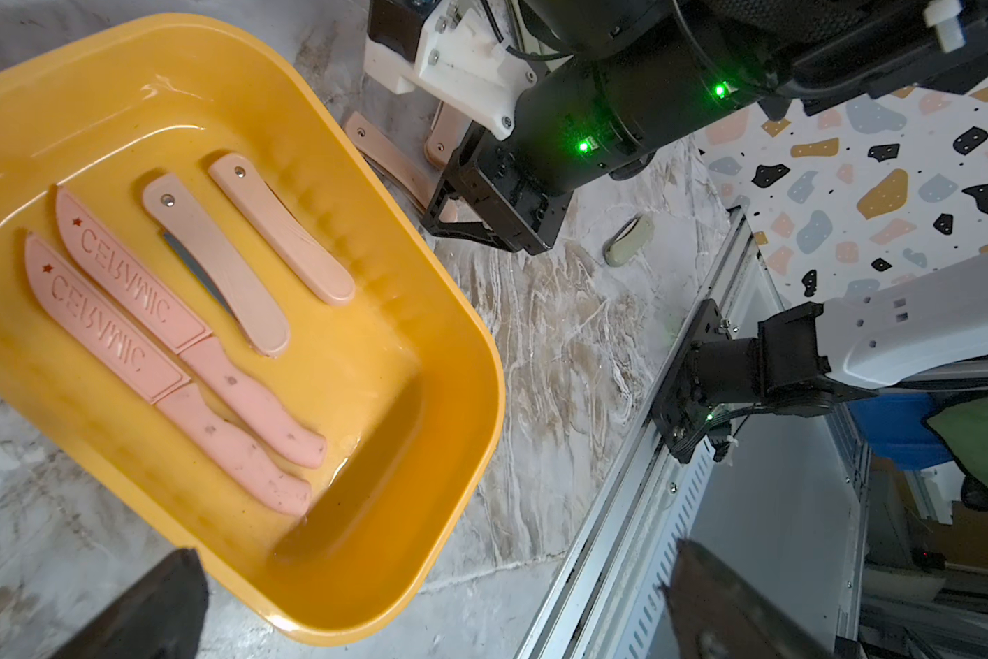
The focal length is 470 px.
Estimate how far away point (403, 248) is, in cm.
25.2
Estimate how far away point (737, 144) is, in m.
0.662
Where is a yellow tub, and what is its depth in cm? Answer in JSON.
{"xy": [172, 91], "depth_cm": 22.2}
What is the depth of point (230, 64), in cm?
21.6
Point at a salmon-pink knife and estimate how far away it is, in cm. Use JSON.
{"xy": [69, 298], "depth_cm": 20.3}
